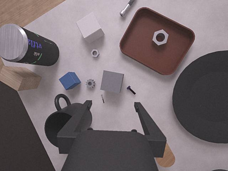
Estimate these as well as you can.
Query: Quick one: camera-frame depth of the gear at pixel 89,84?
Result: 313 mm
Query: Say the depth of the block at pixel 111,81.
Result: 265 mm
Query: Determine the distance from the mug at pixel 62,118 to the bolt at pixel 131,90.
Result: 212 mm
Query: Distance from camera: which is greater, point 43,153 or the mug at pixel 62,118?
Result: point 43,153
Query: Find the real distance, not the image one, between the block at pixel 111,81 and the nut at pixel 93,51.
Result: 104 mm
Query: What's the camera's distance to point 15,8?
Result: 999 mm
